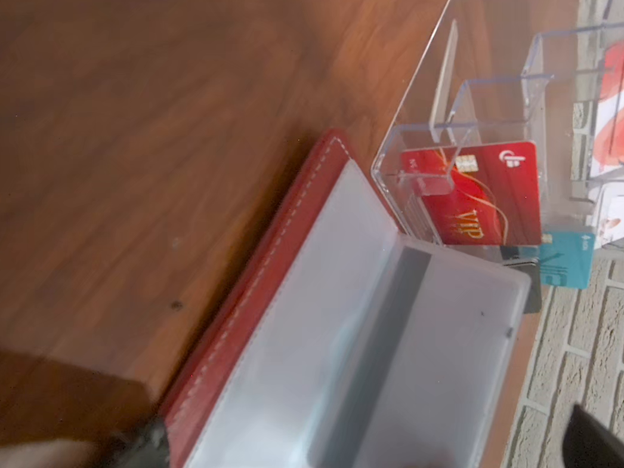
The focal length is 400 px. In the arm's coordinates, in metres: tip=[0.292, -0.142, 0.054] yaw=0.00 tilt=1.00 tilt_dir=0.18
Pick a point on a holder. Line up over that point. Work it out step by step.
Holder: at (255, 302)
Where the gripper would land: (252, 374)
Gap right in the image ≈ 0.004 m
Gap up in the image ≈ 0.019 m
Image right, in the arm's axes = (cos(yaw), sin(yaw)) = (cos(0.00), sin(0.00)) = (1.000, 0.000)
Image up, in the arm's axes = (-sin(yaw), cos(yaw)) = (0.000, 1.000)
Move = gap right * image right + gap up * image up = 0.004 * (1.000, 0.000) + 0.019 * (0.000, 1.000) = (0.004, 0.019) m
New position = tip + move = (0.292, -0.142) + (0.004, 0.019) = (0.296, -0.123) m
Length of the move = sqrt(0.004^2 + 0.019^2) = 0.019 m
Lined up already (within 0.02 m)? 0.019 < 0.02, so yes
